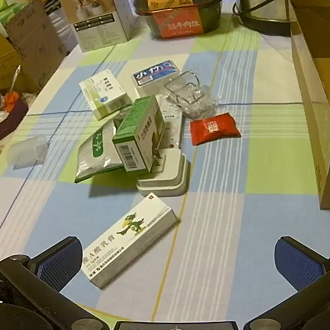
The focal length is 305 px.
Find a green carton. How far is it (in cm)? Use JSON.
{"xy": [138, 137], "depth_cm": 35.2}
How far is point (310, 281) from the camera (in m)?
0.10
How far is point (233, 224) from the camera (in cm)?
34.5
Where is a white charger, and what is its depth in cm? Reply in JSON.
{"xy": [166, 177], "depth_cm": 37.9}
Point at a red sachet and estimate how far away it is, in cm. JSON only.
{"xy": [214, 129], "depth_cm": 43.4}
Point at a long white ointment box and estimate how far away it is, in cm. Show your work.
Position in the image: (132, 244)
Edges: (85, 275), (166, 204)
Span in pixels = √((166 - 85)² + (275 - 204)²) = 108 px
Actual span ≈ 12.4 cm
Distance from the camera = focal length · actual span / span in pixels = 305 · 12.4 / 108 = 35.0 cm
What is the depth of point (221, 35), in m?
0.64
